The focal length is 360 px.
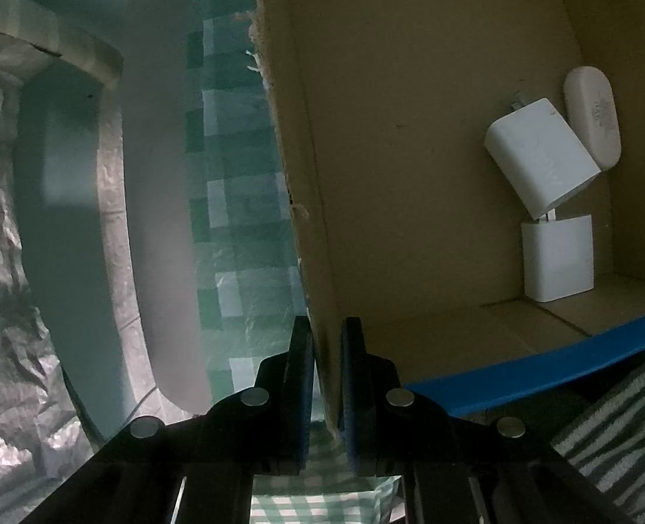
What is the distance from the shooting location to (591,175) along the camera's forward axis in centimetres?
15.3

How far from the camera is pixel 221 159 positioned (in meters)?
0.216

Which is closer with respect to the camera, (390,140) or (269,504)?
(390,140)

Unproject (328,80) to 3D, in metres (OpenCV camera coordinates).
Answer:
(0.004, -0.107, 0.195)

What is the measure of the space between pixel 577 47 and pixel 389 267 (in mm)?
213

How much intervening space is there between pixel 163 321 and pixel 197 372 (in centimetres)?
4.4

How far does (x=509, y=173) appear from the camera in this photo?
0.181 metres

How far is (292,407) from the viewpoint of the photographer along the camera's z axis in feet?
0.267

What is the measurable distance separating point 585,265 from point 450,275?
9.2 centimetres

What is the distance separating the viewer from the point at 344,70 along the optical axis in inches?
7.64

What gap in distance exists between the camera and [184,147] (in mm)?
215

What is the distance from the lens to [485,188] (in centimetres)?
20.0

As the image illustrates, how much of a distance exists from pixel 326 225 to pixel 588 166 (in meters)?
0.156

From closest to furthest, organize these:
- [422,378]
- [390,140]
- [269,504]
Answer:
1. [422,378]
2. [390,140]
3. [269,504]

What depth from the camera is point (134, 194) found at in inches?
8.72

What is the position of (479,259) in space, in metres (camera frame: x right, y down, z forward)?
(0.096, 0.000, 0.208)

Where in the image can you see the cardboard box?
[293, 167]

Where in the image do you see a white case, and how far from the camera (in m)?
(593, 117), 0.168 m
